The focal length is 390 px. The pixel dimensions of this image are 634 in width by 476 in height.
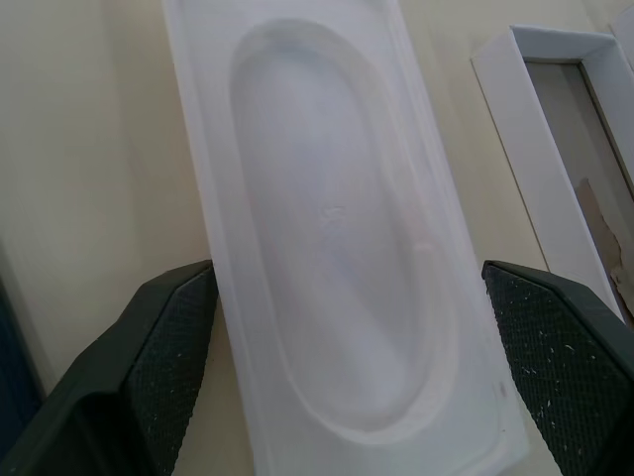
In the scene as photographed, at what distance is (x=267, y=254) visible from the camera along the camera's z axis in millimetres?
105

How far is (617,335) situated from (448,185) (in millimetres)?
87

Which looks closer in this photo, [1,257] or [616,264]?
[1,257]

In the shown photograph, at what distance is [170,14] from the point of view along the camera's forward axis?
107mm

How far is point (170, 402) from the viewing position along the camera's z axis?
69 mm

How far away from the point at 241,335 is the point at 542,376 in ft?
0.206

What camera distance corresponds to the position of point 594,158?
0.220 metres

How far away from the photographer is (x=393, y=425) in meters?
0.107

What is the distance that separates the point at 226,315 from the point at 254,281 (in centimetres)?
1.0

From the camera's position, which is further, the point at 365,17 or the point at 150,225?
the point at 365,17

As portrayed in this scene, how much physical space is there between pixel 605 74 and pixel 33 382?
30.4 cm

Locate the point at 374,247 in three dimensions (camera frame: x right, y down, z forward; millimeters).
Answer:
(18, 3, 126)

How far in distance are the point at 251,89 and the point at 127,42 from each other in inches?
1.46

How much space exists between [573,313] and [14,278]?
0.114 metres

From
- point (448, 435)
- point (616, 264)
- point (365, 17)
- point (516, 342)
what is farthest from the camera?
point (616, 264)

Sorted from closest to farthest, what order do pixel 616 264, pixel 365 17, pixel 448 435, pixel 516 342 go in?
pixel 516 342
pixel 448 435
pixel 365 17
pixel 616 264

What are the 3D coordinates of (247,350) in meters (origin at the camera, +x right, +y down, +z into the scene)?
(-0.016, 0.025, 0.088)

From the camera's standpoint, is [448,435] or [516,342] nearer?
[516,342]

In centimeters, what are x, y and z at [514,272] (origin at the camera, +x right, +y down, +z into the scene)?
(4.4, 0.7, 8.7)

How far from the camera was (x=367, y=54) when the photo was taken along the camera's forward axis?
14.0cm

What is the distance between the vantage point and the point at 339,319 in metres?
0.113

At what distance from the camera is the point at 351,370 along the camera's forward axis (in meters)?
0.110

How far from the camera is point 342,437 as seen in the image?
9.5 centimetres
